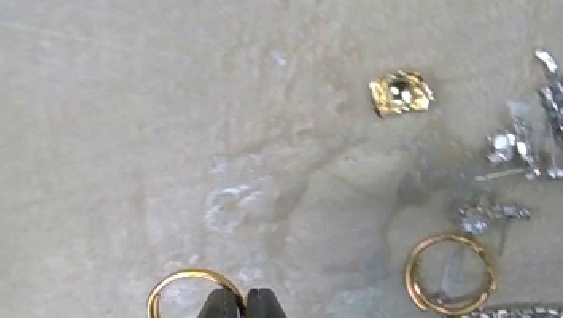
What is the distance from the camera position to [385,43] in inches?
6.30

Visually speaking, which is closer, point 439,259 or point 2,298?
point 439,259

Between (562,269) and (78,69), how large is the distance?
0.13 metres

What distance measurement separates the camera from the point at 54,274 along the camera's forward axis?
19.1 centimetres

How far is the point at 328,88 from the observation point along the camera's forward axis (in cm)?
16.5

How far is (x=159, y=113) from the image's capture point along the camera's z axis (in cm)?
17.2

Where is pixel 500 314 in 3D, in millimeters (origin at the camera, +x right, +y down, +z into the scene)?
(55, 40, 175)

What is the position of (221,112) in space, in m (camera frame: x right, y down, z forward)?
(-0.015, -0.011, 0.170)

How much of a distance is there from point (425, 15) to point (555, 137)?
41 millimetres

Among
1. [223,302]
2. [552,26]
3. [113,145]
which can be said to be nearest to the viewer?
[223,302]

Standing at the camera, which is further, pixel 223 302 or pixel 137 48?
pixel 137 48

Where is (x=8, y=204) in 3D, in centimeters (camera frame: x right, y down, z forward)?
(-7.5, 1.2, 18.6)

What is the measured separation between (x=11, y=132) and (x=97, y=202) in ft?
0.09

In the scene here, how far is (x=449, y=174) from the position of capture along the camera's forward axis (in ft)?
0.55

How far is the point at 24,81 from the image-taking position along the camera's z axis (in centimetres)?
17.4

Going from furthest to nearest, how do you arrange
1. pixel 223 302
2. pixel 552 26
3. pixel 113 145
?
pixel 113 145 > pixel 552 26 > pixel 223 302

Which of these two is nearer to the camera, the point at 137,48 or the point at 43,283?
the point at 137,48

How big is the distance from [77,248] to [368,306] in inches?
3.18

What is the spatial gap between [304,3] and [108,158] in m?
0.06

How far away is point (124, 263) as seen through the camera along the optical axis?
0.19 m

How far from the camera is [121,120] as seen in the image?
0.17 m

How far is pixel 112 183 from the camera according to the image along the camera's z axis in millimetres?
180

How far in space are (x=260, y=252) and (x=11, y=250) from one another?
71 millimetres
